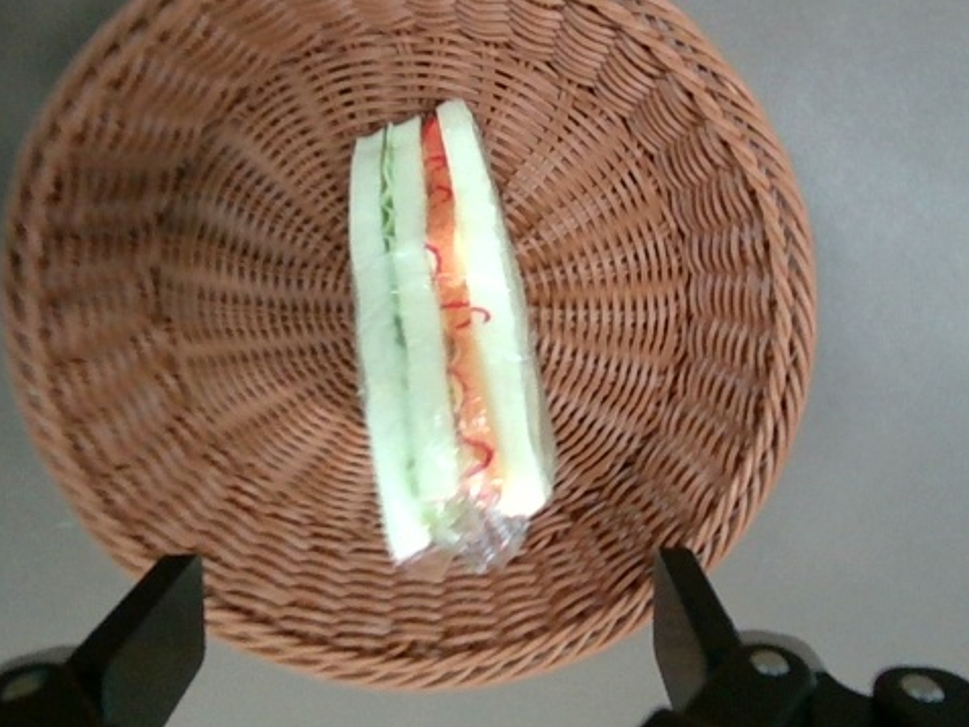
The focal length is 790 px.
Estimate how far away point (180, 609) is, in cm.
13.2
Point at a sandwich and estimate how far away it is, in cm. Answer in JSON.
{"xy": [440, 343], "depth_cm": 23.6}
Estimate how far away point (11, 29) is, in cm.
30.9
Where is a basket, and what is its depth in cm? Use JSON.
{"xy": [192, 157], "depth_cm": 30.6}
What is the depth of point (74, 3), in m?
0.307
